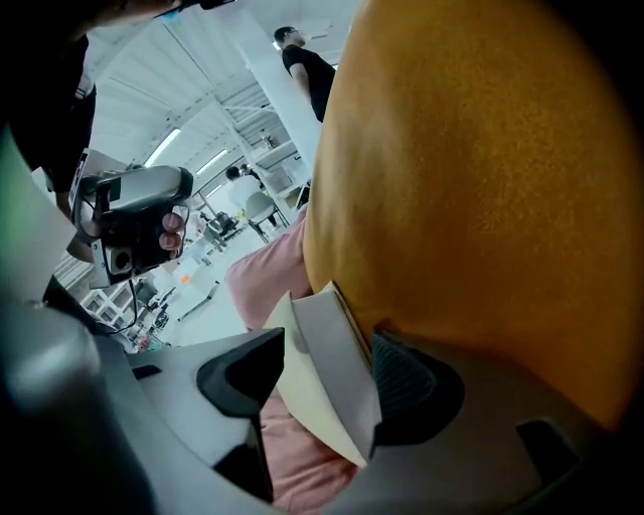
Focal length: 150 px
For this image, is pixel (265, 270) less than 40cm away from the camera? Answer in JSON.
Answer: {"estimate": true}
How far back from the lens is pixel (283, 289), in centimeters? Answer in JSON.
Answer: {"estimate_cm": 25.0}
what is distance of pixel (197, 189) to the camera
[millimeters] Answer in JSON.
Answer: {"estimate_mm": 4247}
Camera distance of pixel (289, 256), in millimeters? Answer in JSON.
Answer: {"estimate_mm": 251}
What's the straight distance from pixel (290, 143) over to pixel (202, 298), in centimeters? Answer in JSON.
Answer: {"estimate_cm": 231.0}
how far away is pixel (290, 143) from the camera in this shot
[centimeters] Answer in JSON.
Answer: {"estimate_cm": 124.8}
